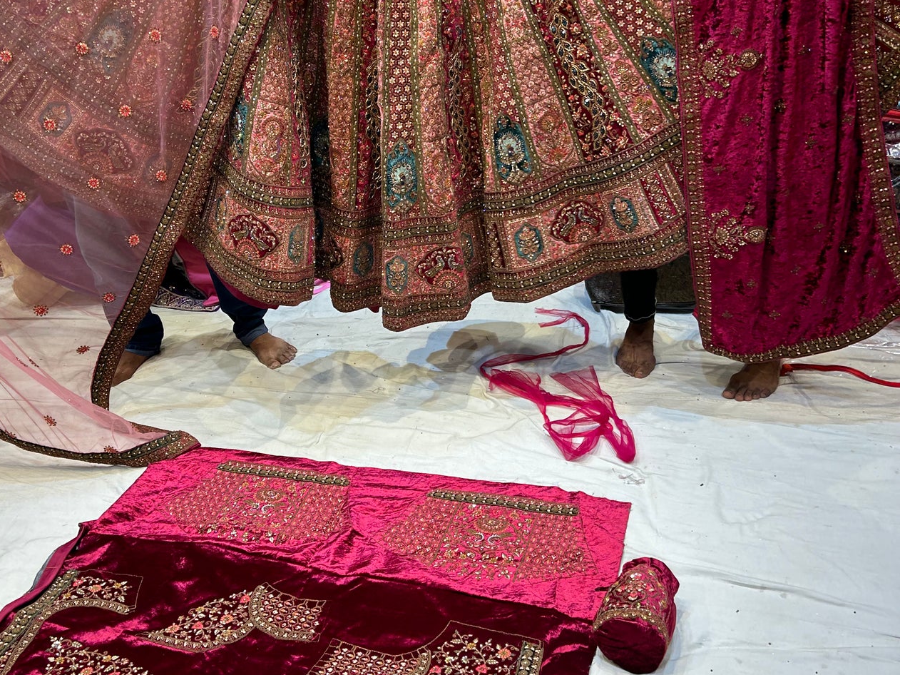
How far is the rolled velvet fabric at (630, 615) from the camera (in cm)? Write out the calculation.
Edges: (639, 557), (638, 674)
Physical size ≈ 18.3 cm
Apparent size = √((639 - 638)² + (674 - 557)²) = 117 px
Focal length ≈ 1010 px
Distance = focal length · physical size / apparent size = 1010 · 18.3 / 117 = 158.0 cm
